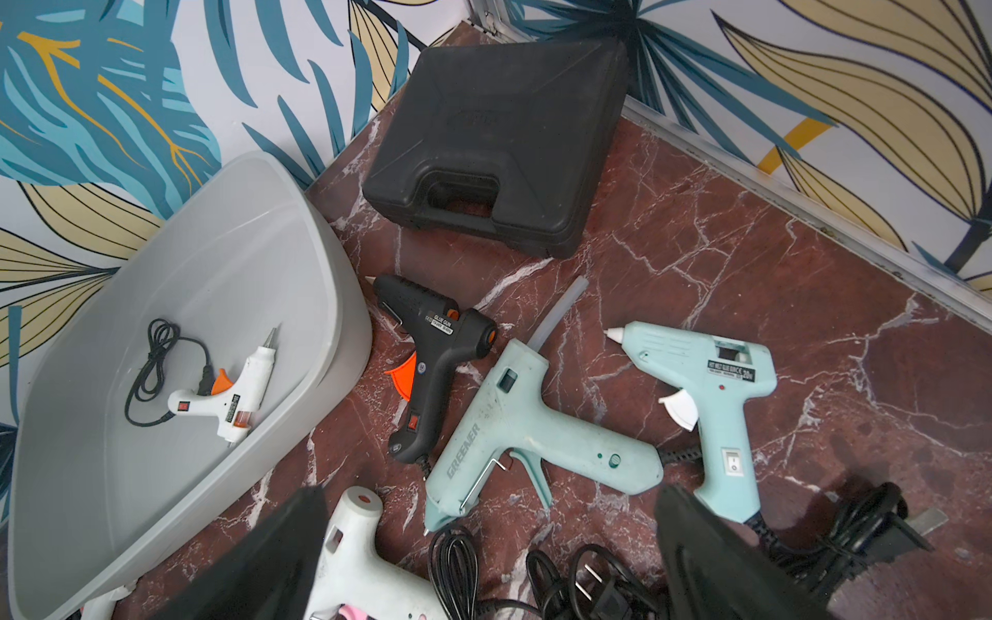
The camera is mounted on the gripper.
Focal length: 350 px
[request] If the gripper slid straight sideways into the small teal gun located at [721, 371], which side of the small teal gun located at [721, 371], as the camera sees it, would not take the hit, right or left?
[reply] Right
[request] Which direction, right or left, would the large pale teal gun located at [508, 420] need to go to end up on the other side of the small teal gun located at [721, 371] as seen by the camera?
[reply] Right
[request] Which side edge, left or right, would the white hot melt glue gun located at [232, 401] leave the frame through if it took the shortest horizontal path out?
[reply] Left
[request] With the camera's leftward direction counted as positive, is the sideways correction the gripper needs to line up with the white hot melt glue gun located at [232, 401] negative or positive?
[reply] Positive
